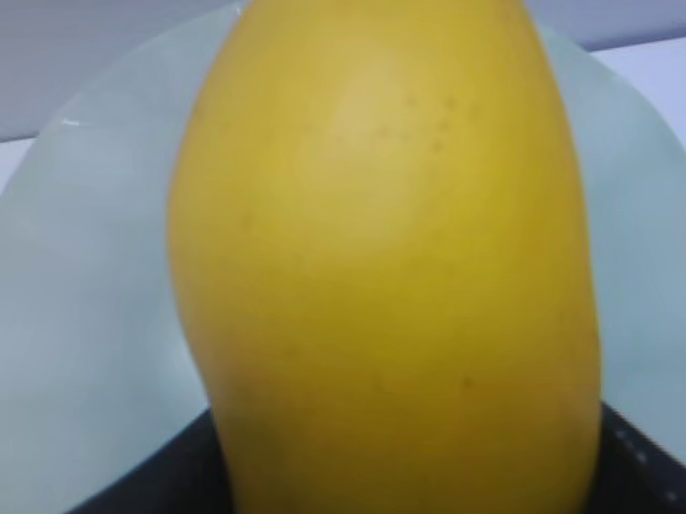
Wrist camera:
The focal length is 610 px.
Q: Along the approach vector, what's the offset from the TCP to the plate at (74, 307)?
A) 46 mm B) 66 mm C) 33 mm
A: B
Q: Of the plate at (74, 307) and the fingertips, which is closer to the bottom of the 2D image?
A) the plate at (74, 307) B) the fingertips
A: B
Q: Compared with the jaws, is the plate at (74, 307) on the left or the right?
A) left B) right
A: A
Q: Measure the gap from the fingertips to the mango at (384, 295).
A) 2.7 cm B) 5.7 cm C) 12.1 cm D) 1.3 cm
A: B
